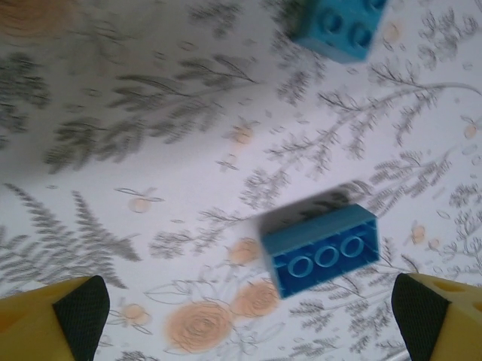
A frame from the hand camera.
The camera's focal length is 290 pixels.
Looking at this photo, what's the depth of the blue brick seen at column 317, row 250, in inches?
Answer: Maybe 6.4 inches.
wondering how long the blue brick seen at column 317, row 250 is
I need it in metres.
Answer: 0.064 metres, roughly.
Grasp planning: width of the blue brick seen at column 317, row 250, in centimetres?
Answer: I'd estimate 3.5 centimetres.
